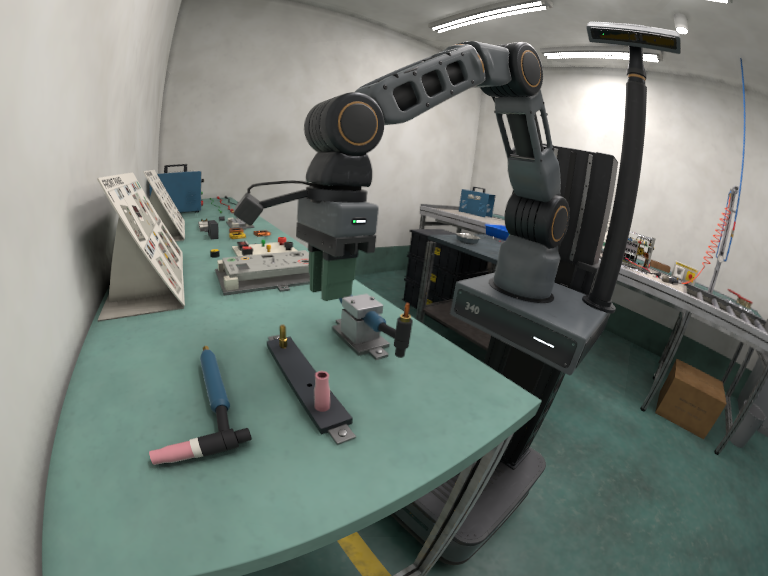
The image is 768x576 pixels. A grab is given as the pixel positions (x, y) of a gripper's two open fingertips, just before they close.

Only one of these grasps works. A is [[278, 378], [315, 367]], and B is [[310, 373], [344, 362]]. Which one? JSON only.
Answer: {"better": "A", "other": "finger_hits_object"}

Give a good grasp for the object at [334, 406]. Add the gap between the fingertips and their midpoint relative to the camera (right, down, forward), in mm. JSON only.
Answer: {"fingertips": [[278, 391], [331, 377]], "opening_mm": 77, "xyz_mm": [-103, 126, 394]}

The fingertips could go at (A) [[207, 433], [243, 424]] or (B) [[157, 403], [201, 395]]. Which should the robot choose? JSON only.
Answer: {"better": "A", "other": "misses"}

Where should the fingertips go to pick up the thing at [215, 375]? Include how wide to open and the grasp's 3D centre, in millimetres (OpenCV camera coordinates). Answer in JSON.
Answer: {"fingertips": [[200, 402], [234, 393]], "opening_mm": 46, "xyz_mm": [-203, 134, 334]}

